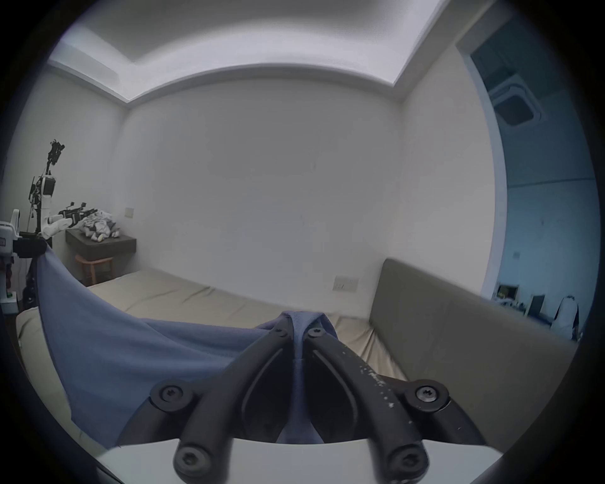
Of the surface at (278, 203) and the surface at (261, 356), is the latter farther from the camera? Nope.
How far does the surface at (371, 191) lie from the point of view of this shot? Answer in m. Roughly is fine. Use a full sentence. Measured from the camera, the surface at (371, 191) is 1.2 meters away.
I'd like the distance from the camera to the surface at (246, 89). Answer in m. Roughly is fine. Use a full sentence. Looking through the camera, the surface at (246, 89) is about 1.1 meters away.
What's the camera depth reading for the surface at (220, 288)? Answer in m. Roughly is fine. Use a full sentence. The distance between the lens and the surface at (220, 288) is 1.3 meters.
